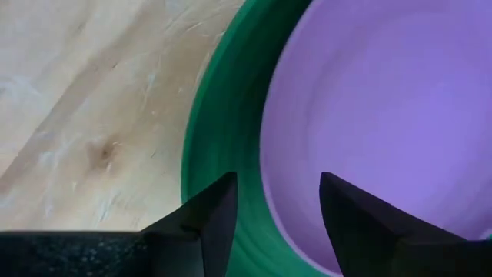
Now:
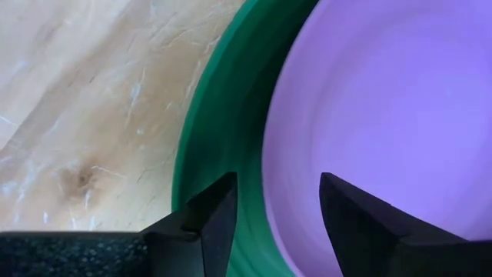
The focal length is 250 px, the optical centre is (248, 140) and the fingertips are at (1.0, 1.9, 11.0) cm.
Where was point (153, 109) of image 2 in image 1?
[166, 93]
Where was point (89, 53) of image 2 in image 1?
[113, 42]
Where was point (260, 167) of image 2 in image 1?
[258, 155]
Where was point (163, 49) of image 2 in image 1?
[176, 40]
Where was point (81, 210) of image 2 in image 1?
[104, 180]
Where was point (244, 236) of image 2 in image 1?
[246, 215]
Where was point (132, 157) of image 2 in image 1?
[148, 135]
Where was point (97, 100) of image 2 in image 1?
[119, 83]
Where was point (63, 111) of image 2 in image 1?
[90, 92]
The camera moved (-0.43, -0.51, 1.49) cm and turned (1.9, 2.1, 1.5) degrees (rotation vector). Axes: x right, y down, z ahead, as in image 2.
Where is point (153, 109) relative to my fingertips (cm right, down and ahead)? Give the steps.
Match in image 1: (166, 93)
Lens distortion: small
With the camera's turn undone = (166, 93) rotated by (-1.9, -2.1, -1.5) degrees = (155, 103)
Shift in y = 103 - 109 = -6 px, too small to triangulate
Depth by eye ≈ 11.6 cm
Right of the camera = (x - centre x) × depth / focal length = (153 - 248) × 11.6 / 250 = -4.4 cm
Down from the camera = (y - centre y) × depth / focal length = (109 - 140) × 11.6 / 250 = -1.4 cm
From the fingertips = (right, down, depth) - fingertips = (-4.4, -1.4, 11.6) - (1.0, 1.9, 11.0) = (-5.4, -3.3, 0.6) cm
Between the fingers? no
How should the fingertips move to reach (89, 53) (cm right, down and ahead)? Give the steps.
Match in image 1: (113, 42)
Lens distortion: small
With the camera's turn undone = (113, 42) rotated by (-1.9, -2.1, -1.5) degrees = (100, 53)
Shift in x = 100 - 89 = 11 px
Pixels from centre = 100 - 248 = -148 px
Depth = (focal length × move right - pixels from centre × move ahead) / shift = (250 × (-0.43) - (-148) × 1.49) / 11 = (-107.5 - (-220.52)) / 11 = 113.02 / 11 = 10.3 cm
Right of the camera = (x - centre x) × depth / focal length = (89 - 248) × 10.3 / 250 = -6.6 cm
Down from the camera = (y - centre y) × depth / focal length = (53 - 140) × 10.3 / 250 = -3.6 cm
From the fingertips = (right, down, depth) - fingertips = (-6.6, -3.6, 10.3) - (1.0, 1.9, 11.0) = (-7.6, -5.5, -0.7) cm
Between the fingers? no
